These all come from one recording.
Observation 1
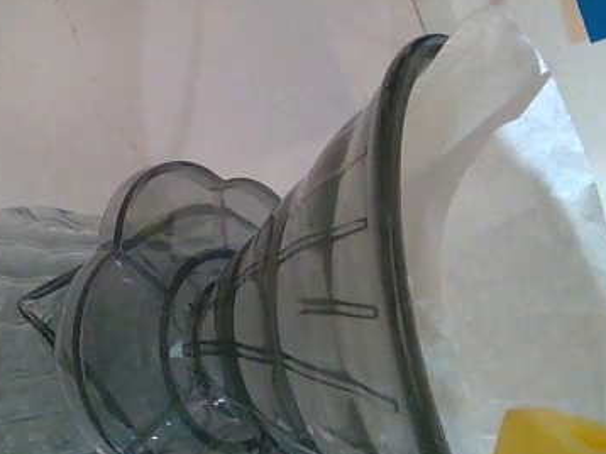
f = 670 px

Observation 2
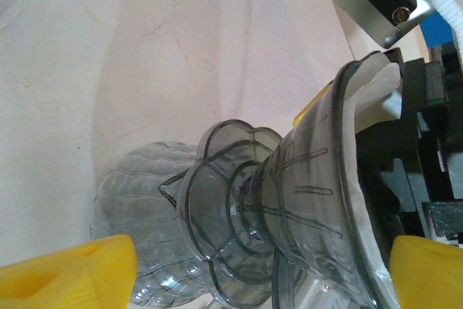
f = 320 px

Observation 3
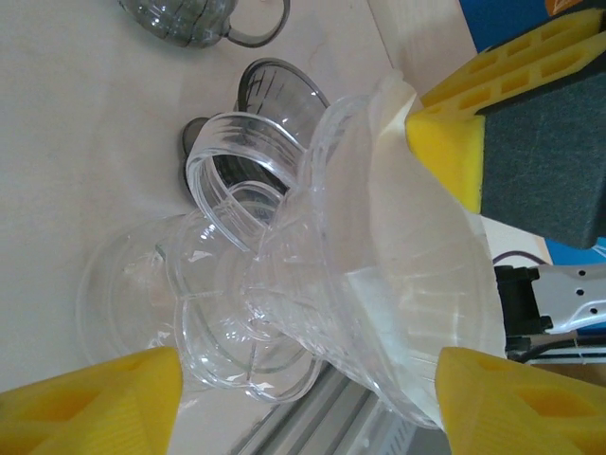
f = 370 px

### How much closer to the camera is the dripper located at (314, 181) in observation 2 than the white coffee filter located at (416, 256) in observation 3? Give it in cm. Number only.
3.2

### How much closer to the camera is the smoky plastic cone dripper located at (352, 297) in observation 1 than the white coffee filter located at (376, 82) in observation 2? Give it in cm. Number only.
2.6

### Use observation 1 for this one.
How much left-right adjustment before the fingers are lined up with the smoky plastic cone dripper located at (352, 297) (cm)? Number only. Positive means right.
1.7

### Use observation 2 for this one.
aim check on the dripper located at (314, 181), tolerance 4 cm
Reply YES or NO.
YES

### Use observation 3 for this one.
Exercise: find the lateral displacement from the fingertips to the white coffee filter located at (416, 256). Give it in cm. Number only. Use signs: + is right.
3.7

